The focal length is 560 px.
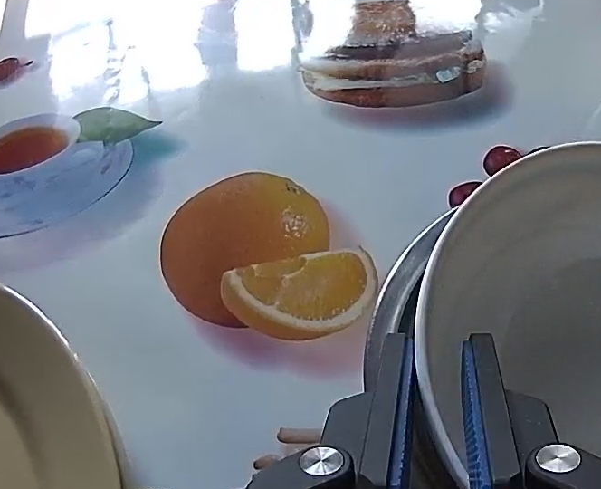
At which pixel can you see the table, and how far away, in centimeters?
(221, 37), 27.0 centimeters

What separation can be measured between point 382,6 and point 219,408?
221 millimetres

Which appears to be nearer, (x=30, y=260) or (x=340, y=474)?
(x=340, y=474)

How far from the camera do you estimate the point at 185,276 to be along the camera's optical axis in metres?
0.20

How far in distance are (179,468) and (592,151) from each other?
158 mm

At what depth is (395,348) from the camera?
0.11 metres

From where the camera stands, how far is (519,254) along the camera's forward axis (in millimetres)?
139

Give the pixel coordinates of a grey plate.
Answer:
(390,304)

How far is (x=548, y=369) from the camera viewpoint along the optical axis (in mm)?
140

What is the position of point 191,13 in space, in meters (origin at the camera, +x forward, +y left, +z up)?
(0.282, 0.064, 0.123)

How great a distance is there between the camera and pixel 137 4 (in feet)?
0.95

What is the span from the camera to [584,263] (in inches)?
5.60

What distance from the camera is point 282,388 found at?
18.0 cm

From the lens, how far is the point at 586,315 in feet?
0.47

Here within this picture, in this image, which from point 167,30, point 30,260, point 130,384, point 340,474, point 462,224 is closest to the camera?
point 340,474

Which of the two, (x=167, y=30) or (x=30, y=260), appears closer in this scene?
(x=30, y=260)

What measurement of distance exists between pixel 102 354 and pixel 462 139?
170 millimetres

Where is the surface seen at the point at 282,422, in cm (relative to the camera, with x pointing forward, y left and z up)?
(17.4, 0.7, -5.7)

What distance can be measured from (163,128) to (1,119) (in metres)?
0.09
